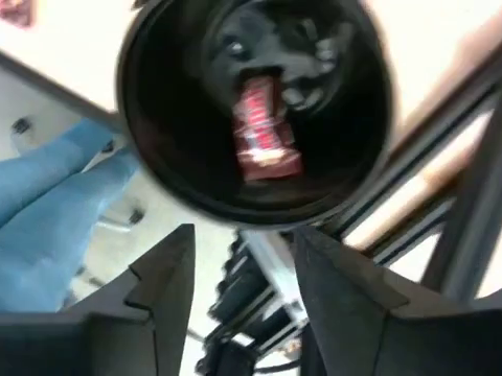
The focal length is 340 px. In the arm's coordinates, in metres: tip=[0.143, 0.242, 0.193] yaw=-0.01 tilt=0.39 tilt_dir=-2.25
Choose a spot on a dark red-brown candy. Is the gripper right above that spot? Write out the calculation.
Dark red-brown candy: pixel (260, 132)
Where the gripper would land: (299, 56)
Error right in the picture ≈ -0.018 m
Error up in the picture ≈ -0.037 m
Picture right, in the arm's axes = (cos(yaw), sin(yaw)) = (cos(-0.01), sin(-0.01)) = (1.000, -0.010)
Picture up, in the arm's axes = (-sin(yaw), cos(yaw)) = (0.010, 1.000)
Move = error right × picture right + error up × picture up = -0.018 × (1.000, -0.010) + (-0.037) × (0.010, 1.000) = (-0.018, -0.037) m
Goal = tip + move = (0.143, 0.242) + (-0.018, -0.037) = (0.125, 0.205) m
Length of the move = √((-0.018)² + (-0.037)²) = 0.041 m
Lined up (within 0.02 m)? 0.041 ≥ 0.02, so no
